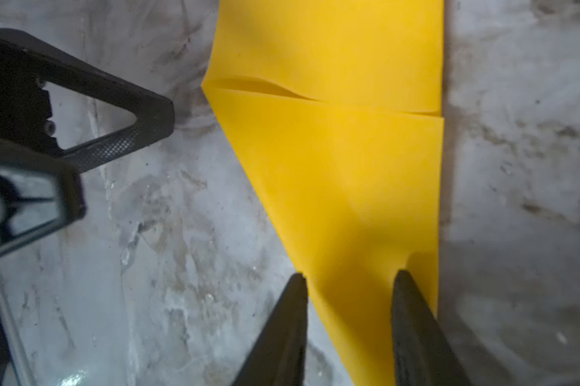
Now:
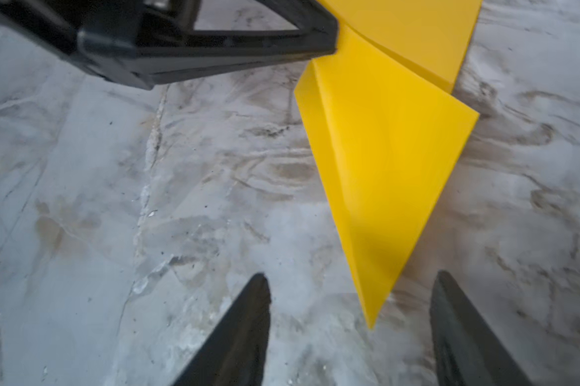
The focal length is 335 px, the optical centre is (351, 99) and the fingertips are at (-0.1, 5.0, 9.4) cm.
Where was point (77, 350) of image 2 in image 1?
[105, 319]
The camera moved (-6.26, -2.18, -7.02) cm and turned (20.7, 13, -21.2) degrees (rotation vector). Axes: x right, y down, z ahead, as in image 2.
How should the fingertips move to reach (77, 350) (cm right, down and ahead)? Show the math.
In image 1: (105, 319)
Lens distortion: small
Corrected for the turn = (105, 319) rotated by (-20.7, -13, 21.2) degrees = (-351, 456)
Parallax in x = -351 - 77 = -428 px
Pixels from centre = -351 - 351 = -702 px
Depth = (focal length · move right - pixels from centre · move ahead) / parallax = (335 · (-6.26) - (-702) · (-7.02)) / (-428) = (-2097.1 - 4928.04) / (-428) = -7025.14 / (-428) = 16.4 cm
Right of the camera ≈ -13.5 cm
Down from the camera ≈ 11.6 cm
From the fingertips = (right, down, depth) - fingertips = (-13.5, 11.6, 16.4) - (-0.1, 5.0, 9.4) = (-13.4, 6.6, 7.0) cm
If I closed now, would that point be between the fingertips? no
